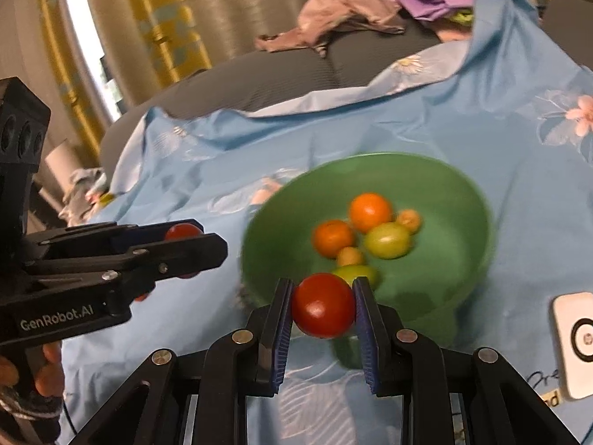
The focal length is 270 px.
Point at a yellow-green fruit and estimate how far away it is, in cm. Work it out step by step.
Location: (390, 239)
Edge pixels: (367, 249), (410, 233)
Span in pixels = √((410 - 367)² + (249 - 233)²) = 46 px
Physical span ≈ 4.4 cm
Depth = focal length × physical span / span in pixels = 270 × 4.4 / 46 = 25.8 cm
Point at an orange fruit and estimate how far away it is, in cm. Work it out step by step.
Location: (333, 235)
Edge pixels: (315, 249), (349, 226)
Span in pixels = √((349 - 315)² + (249 - 226)²) = 41 px
Physical span ≈ 4.2 cm
Depth = focal length × physical span / span in pixels = 270 × 4.2 / 41 = 27.7 cm
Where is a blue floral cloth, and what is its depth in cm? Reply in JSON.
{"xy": [527, 121], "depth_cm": 38.7}
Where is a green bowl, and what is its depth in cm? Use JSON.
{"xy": [426, 283], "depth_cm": 22.9}
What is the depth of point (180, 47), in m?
0.842
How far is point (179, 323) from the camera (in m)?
0.272
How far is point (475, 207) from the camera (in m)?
0.201
